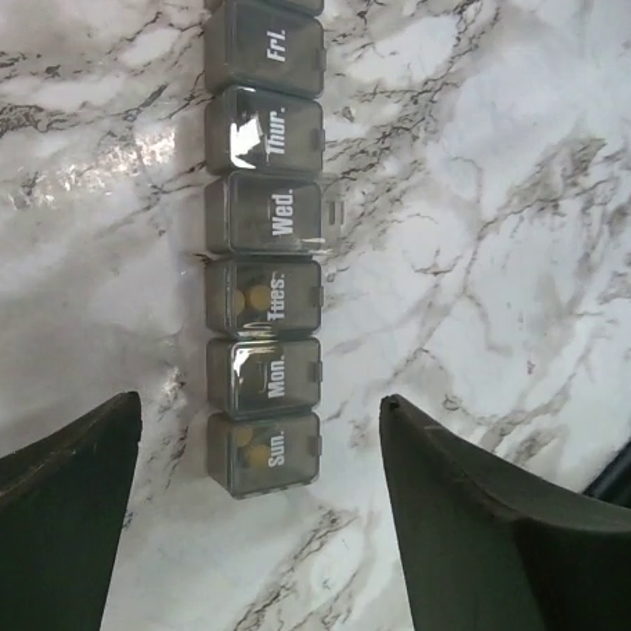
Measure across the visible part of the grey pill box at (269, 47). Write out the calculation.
Actual span: about 4.2 cm
Endpoints: (205, 44), (324, 51)
Span in the image = sqrt((324 - 205)^2 + (51 - 44)^2) = 119 px
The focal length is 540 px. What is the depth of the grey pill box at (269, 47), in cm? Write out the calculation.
Distance = focal length * actual span / span in the image = 540 * 4.2 / 119 = 19.1 cm
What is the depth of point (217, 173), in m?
0.193
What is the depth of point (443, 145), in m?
0.262
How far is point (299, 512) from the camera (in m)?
0.235
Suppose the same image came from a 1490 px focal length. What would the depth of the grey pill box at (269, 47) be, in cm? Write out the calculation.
Distance = focal length * actual span / span in the image = 1490 * 4.2 / 119 = 52.6 cm
